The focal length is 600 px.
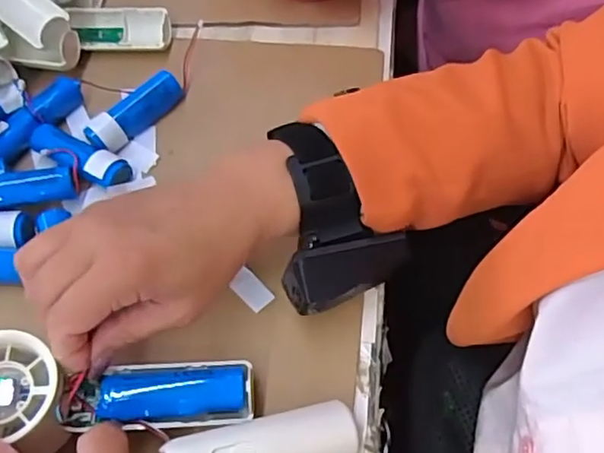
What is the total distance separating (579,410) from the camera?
0.807ft

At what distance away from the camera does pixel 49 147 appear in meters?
0.393

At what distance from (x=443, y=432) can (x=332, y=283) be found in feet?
0.508

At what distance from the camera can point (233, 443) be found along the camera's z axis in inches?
11.14

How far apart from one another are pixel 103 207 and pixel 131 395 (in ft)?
0.316

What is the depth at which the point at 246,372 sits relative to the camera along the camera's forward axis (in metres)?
0.318

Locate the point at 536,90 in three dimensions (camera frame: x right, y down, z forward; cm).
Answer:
(13.2, -7.7, 33.8)

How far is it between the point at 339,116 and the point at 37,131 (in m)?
0.208

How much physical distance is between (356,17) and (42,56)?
231mm

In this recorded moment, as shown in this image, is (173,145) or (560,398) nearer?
(560,398)

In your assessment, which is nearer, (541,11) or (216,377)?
(216,377)

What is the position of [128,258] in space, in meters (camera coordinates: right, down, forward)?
(-0.078, 0.014, 0.272)

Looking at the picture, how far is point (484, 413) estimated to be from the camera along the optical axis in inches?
13.62

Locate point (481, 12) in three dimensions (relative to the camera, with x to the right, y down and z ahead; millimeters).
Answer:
(147, -176, 493)

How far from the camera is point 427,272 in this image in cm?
43.5

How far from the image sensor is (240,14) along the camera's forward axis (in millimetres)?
470

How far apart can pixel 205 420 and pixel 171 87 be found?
230mm

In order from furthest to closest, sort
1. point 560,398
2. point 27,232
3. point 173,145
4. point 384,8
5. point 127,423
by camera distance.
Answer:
point 384,8, point 173,145, point 27,232, point 127,423, point 560,398

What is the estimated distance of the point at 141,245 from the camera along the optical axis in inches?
10.80

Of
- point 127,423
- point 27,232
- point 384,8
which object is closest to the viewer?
point 127,423

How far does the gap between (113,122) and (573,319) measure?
302mm

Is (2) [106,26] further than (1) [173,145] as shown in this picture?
Yes

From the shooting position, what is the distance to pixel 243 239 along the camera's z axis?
0.984 feet
